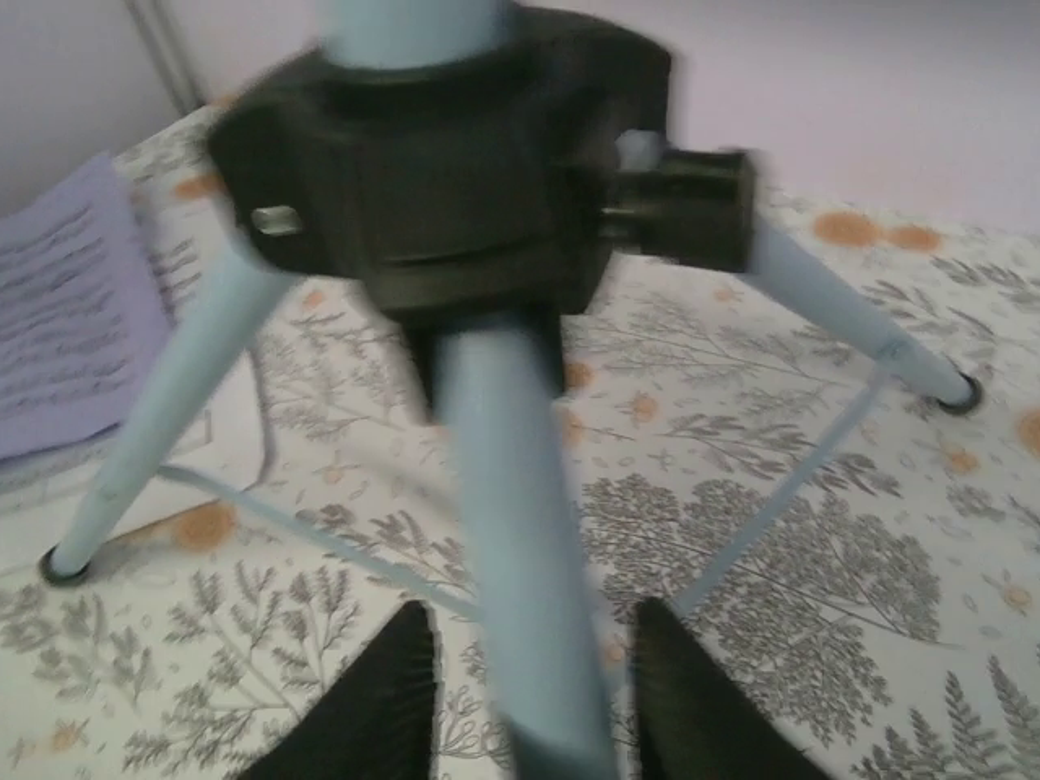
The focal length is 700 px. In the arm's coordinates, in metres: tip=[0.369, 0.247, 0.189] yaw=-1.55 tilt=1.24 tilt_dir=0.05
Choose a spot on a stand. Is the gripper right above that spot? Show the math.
Stand: at (434, 179)
Where the gripper would land: (540, 644)
Error right in the image ≈ -0.006 m
Error up in the image ≈ 0.022 m
Image right, in the arm's axes = (cos(yaw), sin(yaw)) = (cos(-1.55), sin(-1.55)) = (0.021, -1.000)
Image up, in the arm's axes = (-sin(yaw), cos(yaw)) = (1.000, 0.021)
Move = error right × image right + error up × image up = -0.006 × (0.021, -1.000) + 0.022 × (1.000, 0.021) = (0.022, 0.006) m
New position = tip + move = (0.369, 0.247) + (0.022, 0.006) = (0.391, 0.253) m
Distance to move = √(0.022² + 0.006²) = 0.023 m
Lined up (within 0.02 m)? 0.023 ≥ 0.02, so no
